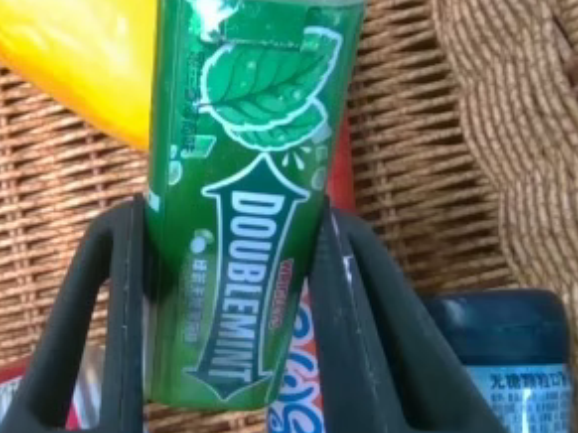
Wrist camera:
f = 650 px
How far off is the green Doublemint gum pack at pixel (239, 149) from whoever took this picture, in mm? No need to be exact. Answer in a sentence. Measured from the camera, the green Doublemint gum pack at pixel (239, 149) is 105 mm away.
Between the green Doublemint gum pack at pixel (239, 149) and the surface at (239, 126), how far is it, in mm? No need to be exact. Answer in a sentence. The direct distance between the surface at (239, 126) and the green Doublemint gum pack at pixel (239, 149) works out to 4 mm.
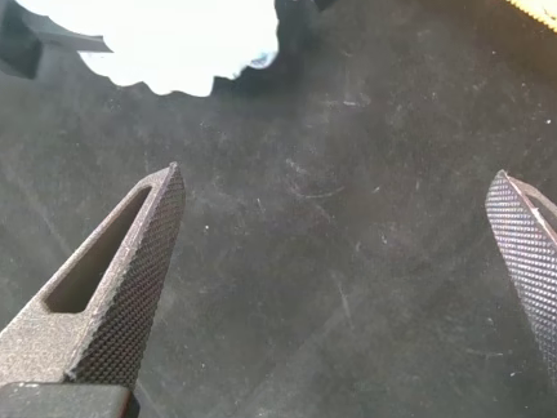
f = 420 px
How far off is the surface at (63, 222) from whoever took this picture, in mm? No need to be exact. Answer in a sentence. Measured from the camera, the surface at (63, 222) is 332 mm away.
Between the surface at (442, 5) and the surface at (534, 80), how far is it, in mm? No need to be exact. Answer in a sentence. The direct distance between the surface at (534, 80) and the surface at (442, 5) works out to 64 mm.
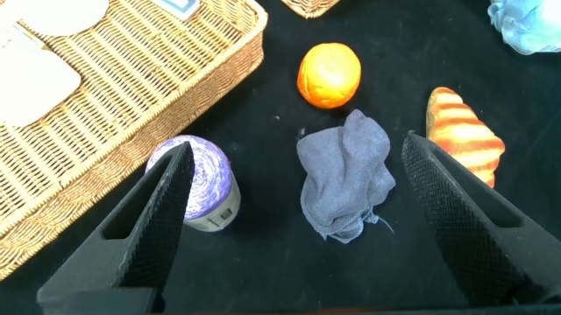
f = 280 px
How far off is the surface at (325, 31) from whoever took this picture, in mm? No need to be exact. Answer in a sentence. Measured from the camera, the surface at (325, 31) is 394 mm away.
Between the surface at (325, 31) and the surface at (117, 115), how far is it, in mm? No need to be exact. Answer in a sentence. The direct distance between the surface at (117, 115) and the surface at (325, 31) works out to 291 mm.
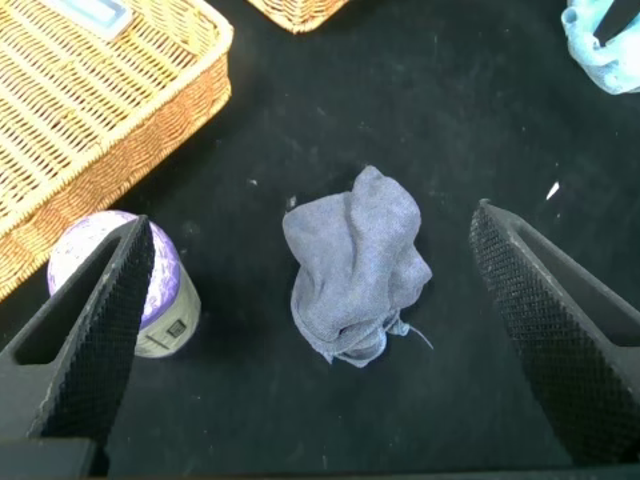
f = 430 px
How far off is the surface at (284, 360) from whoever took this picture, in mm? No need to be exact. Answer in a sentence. Measured from the camera, the surface at (284, 360) is 300 mm away.
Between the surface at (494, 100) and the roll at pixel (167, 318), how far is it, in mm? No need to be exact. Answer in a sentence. The direct distance between the roll at pixel (167, 318) and the surface at (494, 100) works out to 359 mm.
